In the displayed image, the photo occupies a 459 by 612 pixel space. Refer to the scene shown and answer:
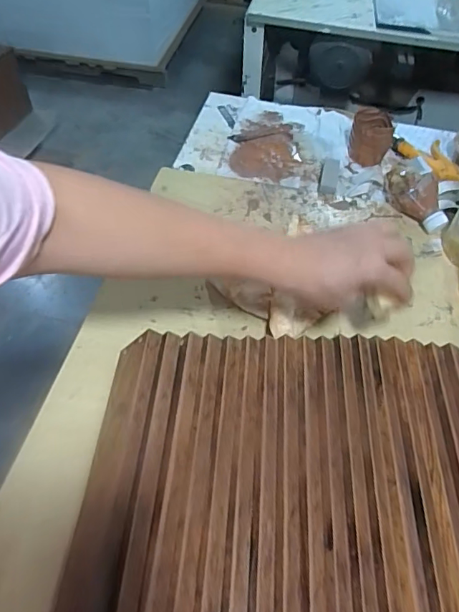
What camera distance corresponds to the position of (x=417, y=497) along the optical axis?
1.326 feet

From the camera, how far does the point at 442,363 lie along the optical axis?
48.9cm

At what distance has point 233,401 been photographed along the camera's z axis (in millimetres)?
464

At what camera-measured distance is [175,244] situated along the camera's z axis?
0.389 m

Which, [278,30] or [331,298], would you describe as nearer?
[331,298]

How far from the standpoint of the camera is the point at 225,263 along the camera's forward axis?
0.409 m

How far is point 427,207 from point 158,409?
18.94 inches

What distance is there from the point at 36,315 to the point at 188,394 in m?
1.502

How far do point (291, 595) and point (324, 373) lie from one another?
0.194 metres

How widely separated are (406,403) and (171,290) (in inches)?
11.89

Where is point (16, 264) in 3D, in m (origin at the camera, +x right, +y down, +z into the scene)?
(-0.135, -0.027, 0.319)

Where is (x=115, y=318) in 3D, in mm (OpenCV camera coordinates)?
(-133, 13, 586)

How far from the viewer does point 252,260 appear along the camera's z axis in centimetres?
41.6

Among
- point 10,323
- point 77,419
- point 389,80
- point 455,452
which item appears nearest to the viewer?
point 455,452

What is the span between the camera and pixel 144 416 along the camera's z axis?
45.8 cm

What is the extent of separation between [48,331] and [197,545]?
5.098ft

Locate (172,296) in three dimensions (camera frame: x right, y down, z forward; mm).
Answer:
(-69, -12, 603)

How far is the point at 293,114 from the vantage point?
0.882m

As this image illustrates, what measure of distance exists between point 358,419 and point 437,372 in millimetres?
101

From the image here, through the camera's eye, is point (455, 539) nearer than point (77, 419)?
Yes

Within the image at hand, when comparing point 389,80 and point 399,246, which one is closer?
point 399,246

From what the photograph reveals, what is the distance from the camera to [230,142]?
2.708ft

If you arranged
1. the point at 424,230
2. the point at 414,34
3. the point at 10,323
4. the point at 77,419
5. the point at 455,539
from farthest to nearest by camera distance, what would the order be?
the point at 10,323
the point at 414,34
the point at 424,230
the point at 77,419
the point at 455,539
